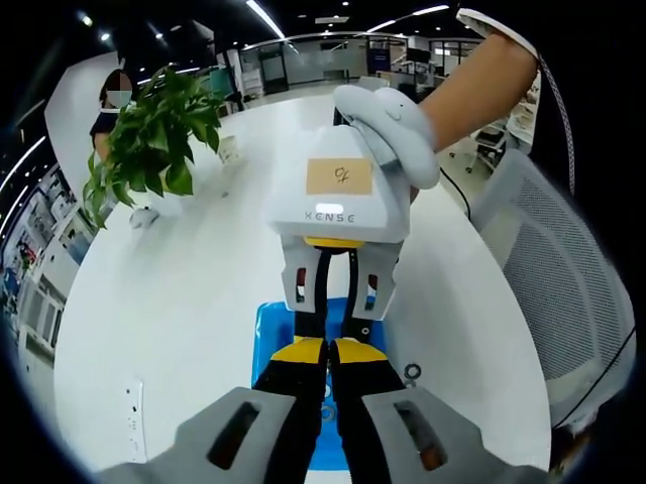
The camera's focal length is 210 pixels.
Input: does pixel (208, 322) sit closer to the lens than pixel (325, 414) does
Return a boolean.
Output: False
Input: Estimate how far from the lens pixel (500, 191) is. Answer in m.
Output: 0.270 m.
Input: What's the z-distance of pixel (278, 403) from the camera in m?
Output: 0.050 m.
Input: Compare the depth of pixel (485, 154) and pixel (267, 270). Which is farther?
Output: Pixel (485, 154).
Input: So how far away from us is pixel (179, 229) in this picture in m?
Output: 0.394 m.
